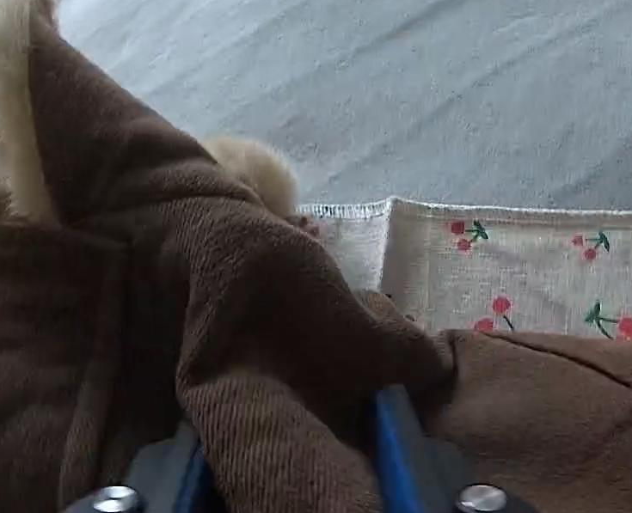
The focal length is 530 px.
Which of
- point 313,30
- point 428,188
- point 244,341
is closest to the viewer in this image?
point 244,341

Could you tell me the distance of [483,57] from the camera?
0.226 metres

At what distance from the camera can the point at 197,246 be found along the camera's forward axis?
0.107 meters

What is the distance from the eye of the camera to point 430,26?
0.247 m

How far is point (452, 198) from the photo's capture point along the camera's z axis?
0.639ft

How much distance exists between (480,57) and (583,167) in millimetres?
81

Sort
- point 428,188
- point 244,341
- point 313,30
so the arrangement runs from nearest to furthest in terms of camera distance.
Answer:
point 244,341
point 428,188
point 313,30

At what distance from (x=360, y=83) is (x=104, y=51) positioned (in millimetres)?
214

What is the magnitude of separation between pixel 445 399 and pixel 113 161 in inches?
4.12

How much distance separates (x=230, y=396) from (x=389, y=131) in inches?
6.17

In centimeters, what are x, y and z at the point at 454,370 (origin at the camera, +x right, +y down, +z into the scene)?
(3.8, 3.1, 13.7)

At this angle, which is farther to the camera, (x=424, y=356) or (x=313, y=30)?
(x=313, y=30)

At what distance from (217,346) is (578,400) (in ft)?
0.306

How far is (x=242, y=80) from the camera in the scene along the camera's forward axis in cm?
27.2

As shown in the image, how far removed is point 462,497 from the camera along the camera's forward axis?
0.077m

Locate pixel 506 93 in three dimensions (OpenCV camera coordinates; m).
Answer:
(0.084, -0.071, 0.211)

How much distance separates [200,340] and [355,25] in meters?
0.221

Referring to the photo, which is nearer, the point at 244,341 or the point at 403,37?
the point at 244,341

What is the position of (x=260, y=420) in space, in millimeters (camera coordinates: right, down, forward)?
(-10, 31, 95)

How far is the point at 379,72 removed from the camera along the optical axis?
0.794 feet

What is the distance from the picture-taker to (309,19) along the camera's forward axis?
11.03 inches

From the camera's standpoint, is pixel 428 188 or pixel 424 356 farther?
pixel 428 188

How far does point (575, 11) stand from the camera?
220mm
